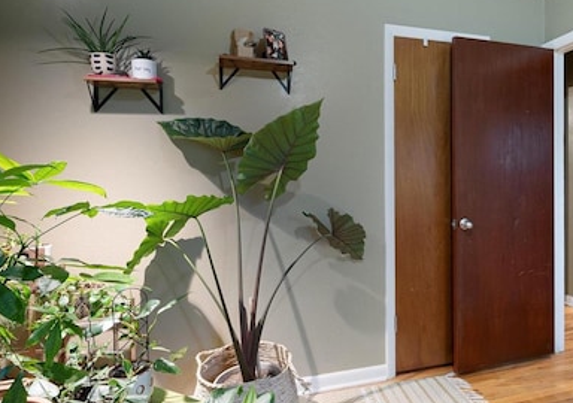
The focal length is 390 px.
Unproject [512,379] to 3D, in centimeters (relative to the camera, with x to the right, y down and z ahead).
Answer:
(135, 106, 214)

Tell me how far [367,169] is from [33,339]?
1.75 metres

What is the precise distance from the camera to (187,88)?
211 centimetres

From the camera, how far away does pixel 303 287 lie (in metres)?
2.21

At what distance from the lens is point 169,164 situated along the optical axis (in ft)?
6.93

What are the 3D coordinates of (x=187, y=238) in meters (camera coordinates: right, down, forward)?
(-0.48, 0.19, 2.13)

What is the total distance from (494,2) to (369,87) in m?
1.08

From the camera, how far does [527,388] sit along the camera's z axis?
6.66 ft

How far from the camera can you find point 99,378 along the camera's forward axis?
1.08m

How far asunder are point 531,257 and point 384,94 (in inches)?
55.4

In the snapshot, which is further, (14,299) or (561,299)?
(561,299)

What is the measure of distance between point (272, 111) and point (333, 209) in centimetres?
63

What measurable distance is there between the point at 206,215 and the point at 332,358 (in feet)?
3.52

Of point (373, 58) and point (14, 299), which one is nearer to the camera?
point (14, 299)

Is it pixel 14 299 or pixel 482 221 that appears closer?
pixel 14 299

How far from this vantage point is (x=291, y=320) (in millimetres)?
2209

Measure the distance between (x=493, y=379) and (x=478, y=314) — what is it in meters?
0.38

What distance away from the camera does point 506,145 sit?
2.24m

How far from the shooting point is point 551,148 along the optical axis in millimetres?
2302

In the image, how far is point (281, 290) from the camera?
2.19 meters

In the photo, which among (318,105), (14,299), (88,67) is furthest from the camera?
(88,67)

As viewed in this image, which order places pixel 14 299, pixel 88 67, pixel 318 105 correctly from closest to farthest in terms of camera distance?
pixel 14 299 → pixel 318 105 → pixel 88 67

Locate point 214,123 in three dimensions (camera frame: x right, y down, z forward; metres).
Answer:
(-0.32, -0.38, 1.96)
